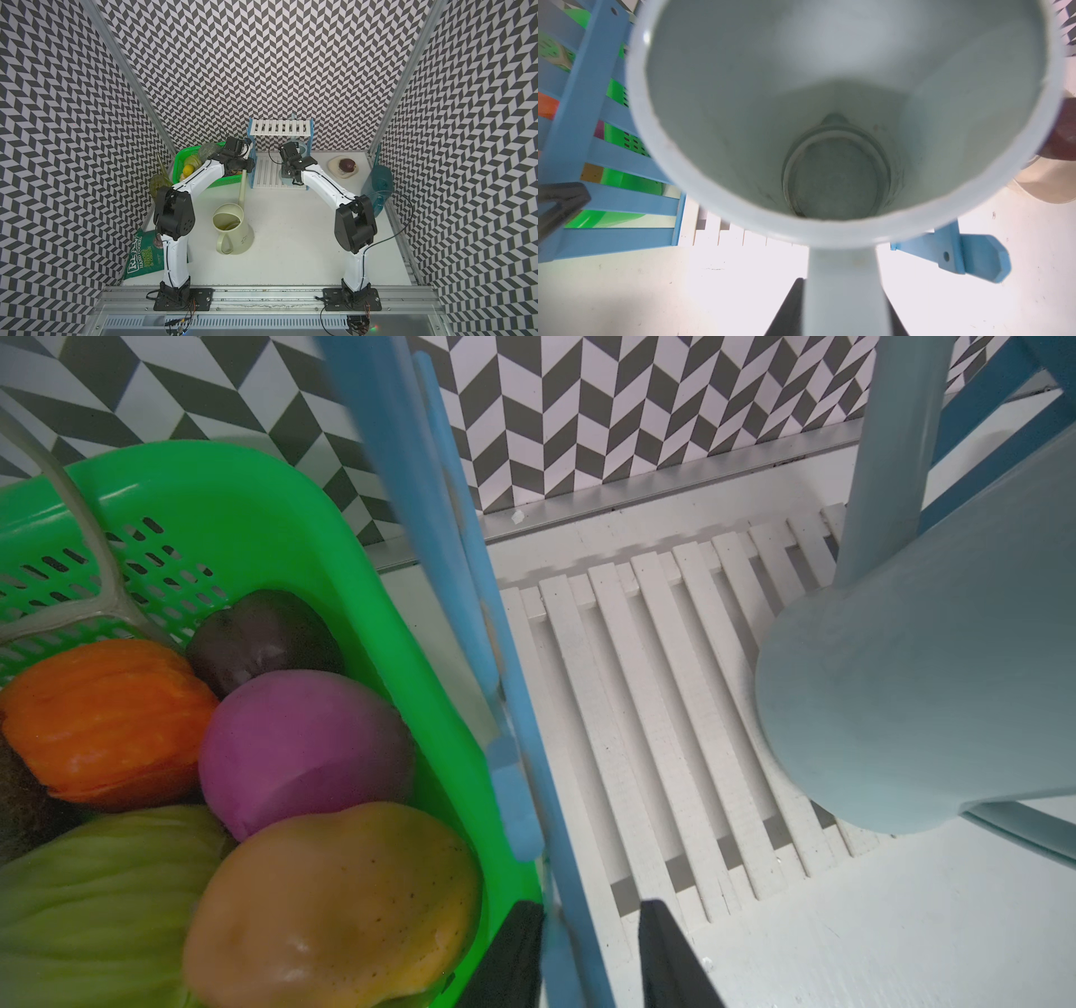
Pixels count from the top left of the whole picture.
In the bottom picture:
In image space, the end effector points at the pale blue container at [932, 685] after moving up.
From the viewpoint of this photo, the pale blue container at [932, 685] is 15.3 centimeters away.
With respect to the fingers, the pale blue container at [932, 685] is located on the right.
